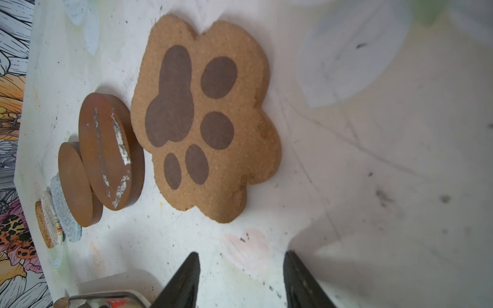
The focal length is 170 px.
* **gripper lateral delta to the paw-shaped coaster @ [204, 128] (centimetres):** left by 2.1
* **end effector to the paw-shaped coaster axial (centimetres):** 4.1
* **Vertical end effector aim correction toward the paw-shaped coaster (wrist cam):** up
